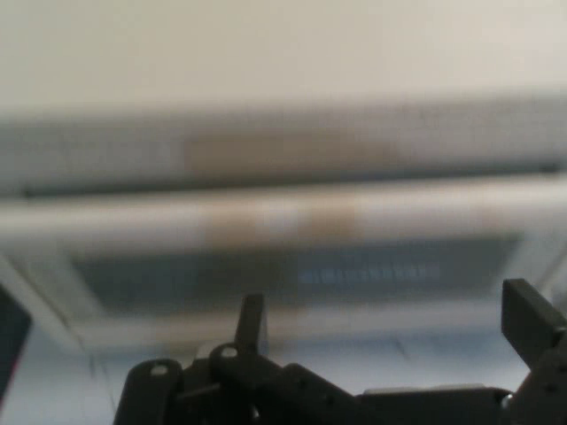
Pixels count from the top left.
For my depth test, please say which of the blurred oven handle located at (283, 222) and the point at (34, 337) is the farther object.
The point at (34, 337).
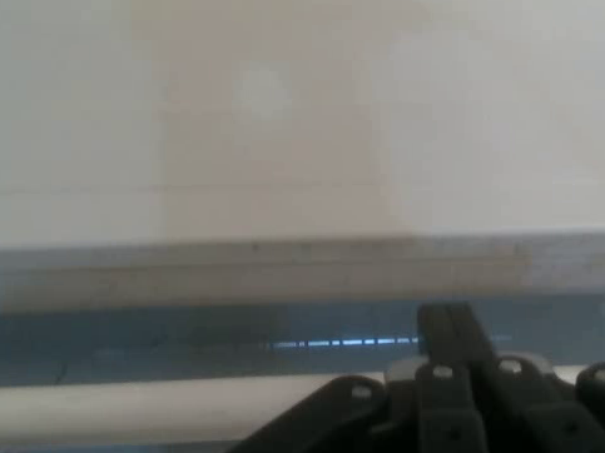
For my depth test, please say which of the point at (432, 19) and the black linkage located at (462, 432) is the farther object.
The point at (432, 19).
